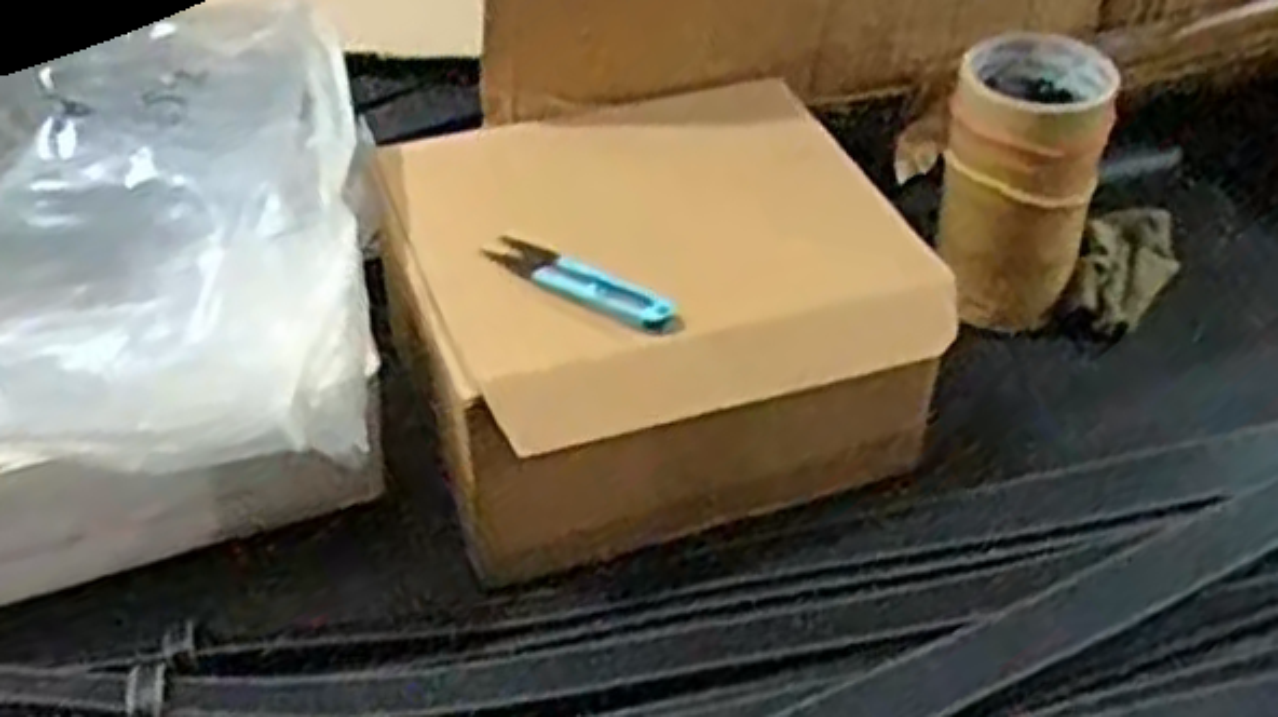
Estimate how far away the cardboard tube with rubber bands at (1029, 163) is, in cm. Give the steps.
Opposite edges: (1052, 34), (974, 326)
Actual size ≈ 17.1 cm
Size in pixels = √((1052 − 974)² + (326 − 34)²) = 302 px
Focal length ≈ 1360 px
Depth = focal length × actual size ÷ size in pixels = 1360 × 17.1 ÷ 302 = 77.0 cm
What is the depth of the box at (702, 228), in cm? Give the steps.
Opposite edges: (430, 406), (949, 268)
Actual size ≈ 27.1 cm
Size in pixels = √((949 − 430)² + (406 − 268)²) = 537 px
Depth = focal length × actual size ÷ size in pixels = 1360 × 27.1 ÷ 537 = 68.6 cm
